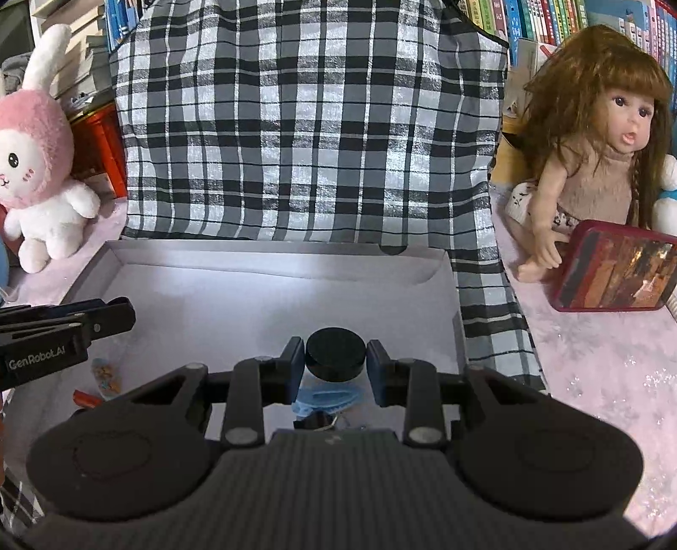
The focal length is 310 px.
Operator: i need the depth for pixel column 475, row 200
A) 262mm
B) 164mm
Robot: A)
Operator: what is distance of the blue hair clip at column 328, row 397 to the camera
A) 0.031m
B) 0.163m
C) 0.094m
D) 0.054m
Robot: B)
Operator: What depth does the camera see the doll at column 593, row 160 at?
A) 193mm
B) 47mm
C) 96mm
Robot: A)
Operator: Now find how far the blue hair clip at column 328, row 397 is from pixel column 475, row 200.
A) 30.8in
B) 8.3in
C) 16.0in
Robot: B)
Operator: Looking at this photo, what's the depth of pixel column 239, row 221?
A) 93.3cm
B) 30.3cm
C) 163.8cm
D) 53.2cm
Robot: B)
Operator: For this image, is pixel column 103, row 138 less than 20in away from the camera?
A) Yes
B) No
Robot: A)
